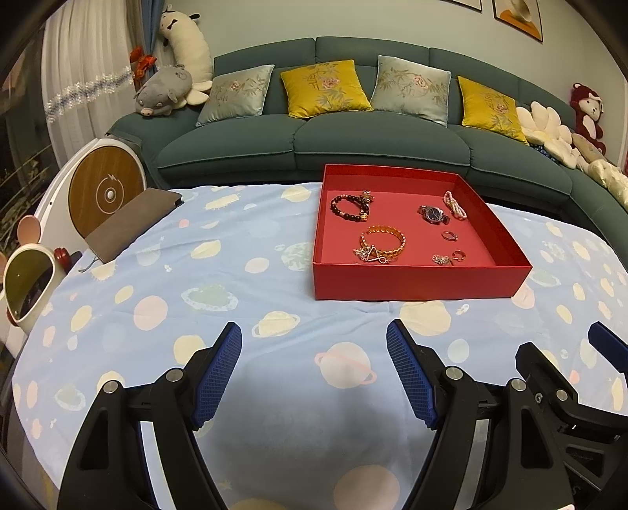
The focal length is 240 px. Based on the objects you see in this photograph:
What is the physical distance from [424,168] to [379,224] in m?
0.650

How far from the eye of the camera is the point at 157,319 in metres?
0.224

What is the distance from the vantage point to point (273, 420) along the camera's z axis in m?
0.156

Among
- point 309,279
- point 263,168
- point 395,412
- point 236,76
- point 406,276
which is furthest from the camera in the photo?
point 236,76

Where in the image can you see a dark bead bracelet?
(348,208)

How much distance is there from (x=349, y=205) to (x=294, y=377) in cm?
26.9

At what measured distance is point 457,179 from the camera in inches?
14.08

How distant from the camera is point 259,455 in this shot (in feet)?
0.442

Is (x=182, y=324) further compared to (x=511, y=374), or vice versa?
(x=182, y=324)

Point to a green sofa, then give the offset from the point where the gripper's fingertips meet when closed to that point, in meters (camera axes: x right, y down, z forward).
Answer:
(353,137), offset (0.143, -0.502, 0.679)

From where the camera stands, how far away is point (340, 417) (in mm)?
157

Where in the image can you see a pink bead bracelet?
[455, 204]

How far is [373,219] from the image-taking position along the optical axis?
34.0 cm

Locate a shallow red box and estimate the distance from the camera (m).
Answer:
[416,281], 0.210 m

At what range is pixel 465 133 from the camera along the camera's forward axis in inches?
33.07

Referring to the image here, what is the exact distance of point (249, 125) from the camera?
930 millimetres

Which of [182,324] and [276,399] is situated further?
[182,324]

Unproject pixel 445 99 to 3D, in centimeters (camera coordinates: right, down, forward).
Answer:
(68.0, -85.9, 92.3)

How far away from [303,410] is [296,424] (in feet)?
0.041

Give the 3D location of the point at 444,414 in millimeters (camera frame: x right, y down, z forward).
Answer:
(39, 46, 55)

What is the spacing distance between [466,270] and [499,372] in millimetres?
105

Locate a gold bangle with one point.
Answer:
[385, 239]

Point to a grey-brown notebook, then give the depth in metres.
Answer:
[130,224], 0.359 metres
